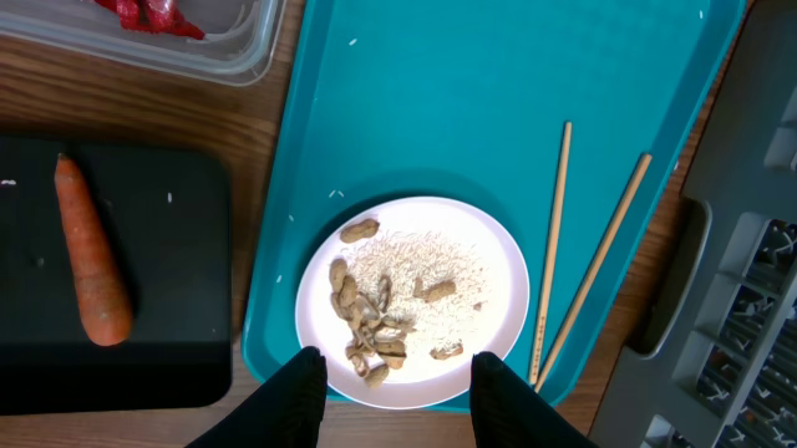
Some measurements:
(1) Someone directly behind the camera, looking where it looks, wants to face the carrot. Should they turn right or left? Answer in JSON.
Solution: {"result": "left"}
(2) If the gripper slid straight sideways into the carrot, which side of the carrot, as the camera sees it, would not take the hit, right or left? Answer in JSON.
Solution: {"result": "left"}
